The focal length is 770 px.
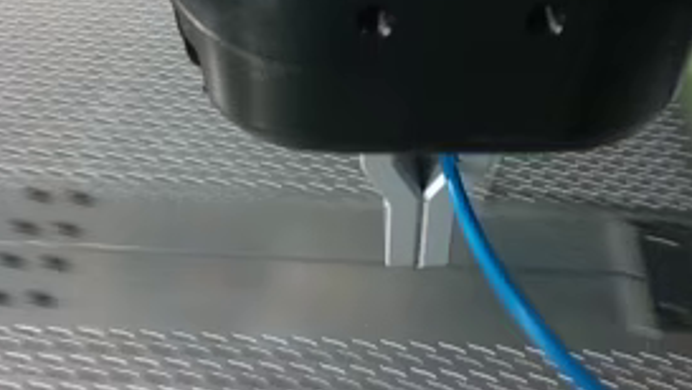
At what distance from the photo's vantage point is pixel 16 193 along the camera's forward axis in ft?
1.910

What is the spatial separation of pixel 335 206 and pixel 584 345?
207 millimetres

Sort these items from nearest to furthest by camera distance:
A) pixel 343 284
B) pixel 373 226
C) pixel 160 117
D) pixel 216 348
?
pixel 216 348 → pixel 343 284 → pixel 373 226 → pixel 160 117

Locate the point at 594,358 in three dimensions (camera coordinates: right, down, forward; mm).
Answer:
(168, 111, 519)

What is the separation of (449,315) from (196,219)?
0.200 m

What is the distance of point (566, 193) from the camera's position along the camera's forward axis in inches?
24.12

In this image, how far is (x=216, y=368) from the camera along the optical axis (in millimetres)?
497

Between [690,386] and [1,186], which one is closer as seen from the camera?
[690,386]

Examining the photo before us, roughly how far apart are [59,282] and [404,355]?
241 millimetres

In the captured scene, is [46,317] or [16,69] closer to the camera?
[46,317]

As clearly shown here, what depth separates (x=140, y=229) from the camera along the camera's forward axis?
1.860ft

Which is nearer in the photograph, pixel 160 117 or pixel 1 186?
pixel 1 186

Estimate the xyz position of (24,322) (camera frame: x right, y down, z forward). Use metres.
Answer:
(-0.212, 0.084, 0.511)

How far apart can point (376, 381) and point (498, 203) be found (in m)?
0.184

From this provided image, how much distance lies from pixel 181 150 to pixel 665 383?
39.6 centimetres

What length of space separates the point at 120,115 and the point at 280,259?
198mm

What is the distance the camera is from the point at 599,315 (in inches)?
21.28

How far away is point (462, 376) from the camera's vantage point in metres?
0.504

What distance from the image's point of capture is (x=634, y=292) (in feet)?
1.816

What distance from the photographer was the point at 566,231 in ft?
1.926

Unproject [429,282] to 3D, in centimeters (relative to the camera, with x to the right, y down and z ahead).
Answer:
(6.0, 6.3, 55.1)

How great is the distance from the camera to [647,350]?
0.524 m

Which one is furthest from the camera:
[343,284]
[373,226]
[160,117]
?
[160,117]
